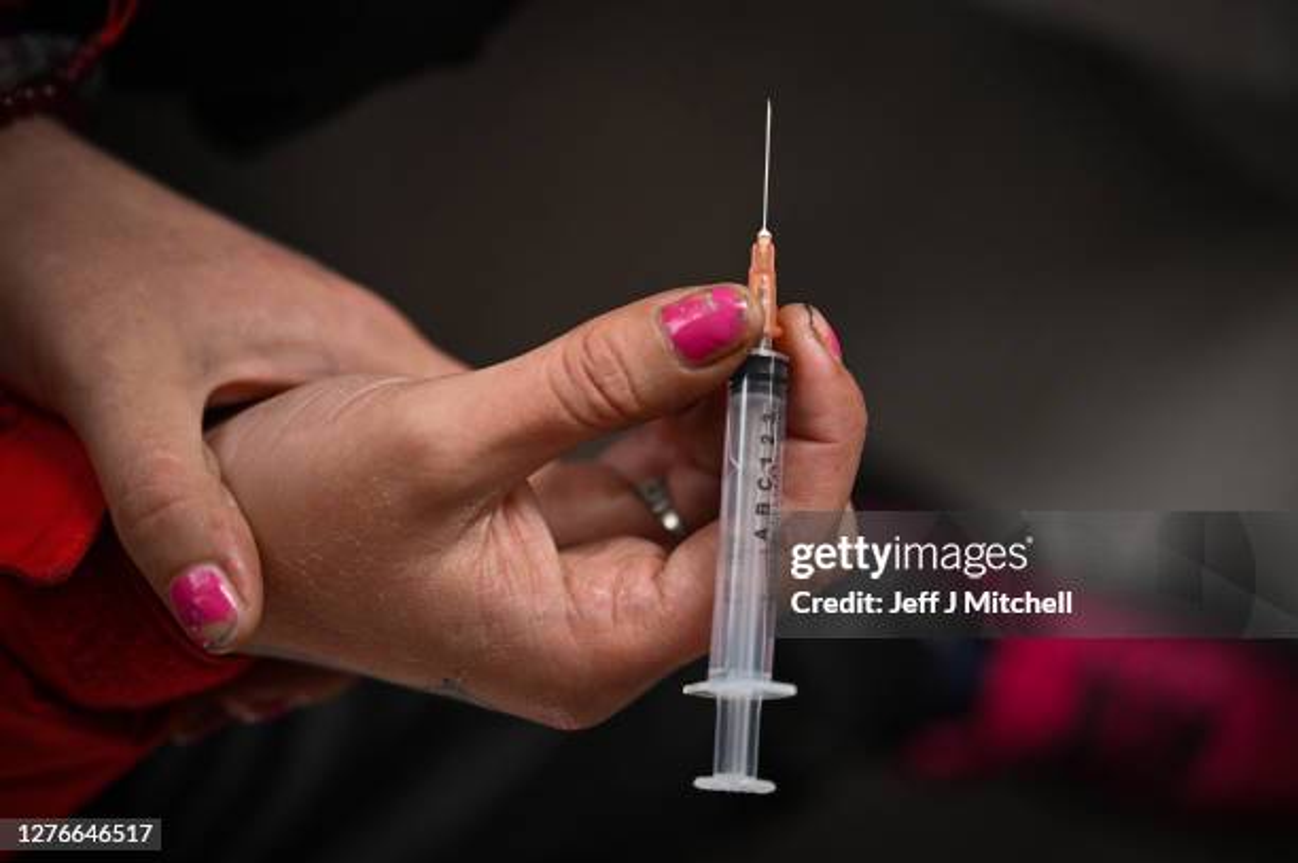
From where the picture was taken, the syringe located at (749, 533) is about 41.1 centimetres away.
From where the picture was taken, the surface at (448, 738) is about 57.0 centimetres away.
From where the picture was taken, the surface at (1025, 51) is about 53.6 centimetres away.
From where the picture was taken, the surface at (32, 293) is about 47.8 centimetres away.
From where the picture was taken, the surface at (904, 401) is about 53.8 centimetres away.
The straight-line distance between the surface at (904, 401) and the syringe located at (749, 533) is 13.7 centimetres.
